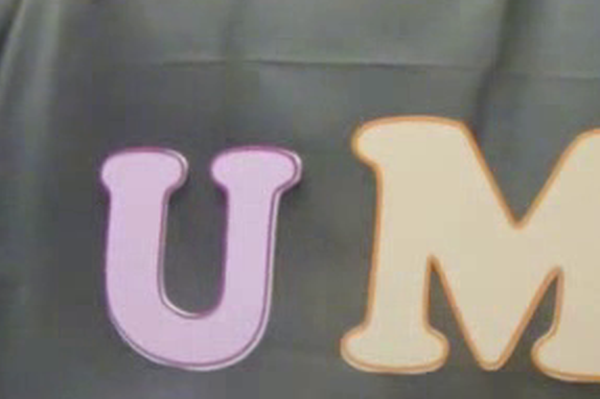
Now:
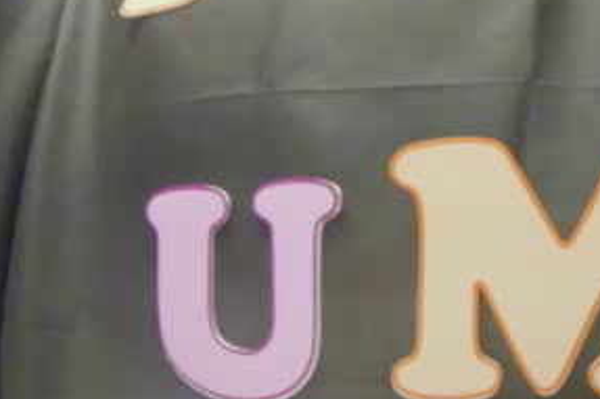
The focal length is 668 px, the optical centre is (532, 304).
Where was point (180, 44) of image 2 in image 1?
[148, 9]
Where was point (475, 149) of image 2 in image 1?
[437, 129]
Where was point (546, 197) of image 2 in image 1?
[502, 179]
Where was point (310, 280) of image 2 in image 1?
[264, 248]
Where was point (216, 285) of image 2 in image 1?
[167, 248]
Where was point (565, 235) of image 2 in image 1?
[518, 216]
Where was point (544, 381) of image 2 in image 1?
[489, 356]
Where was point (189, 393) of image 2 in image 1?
[132, 355]
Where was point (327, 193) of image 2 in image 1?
[286, 163]
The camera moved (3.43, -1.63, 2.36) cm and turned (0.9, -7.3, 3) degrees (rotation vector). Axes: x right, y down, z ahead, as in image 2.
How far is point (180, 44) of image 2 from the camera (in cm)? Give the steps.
Same point in image 1: (148, 9)
Lens distortion: too large to triangulate
Depth by eye ≈ 76.7 cm
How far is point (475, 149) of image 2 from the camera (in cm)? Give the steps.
Same point in image 1: (437, 129)
Lens distortion: too large to triangulate
Depth by eye ≈ 72.3 cm
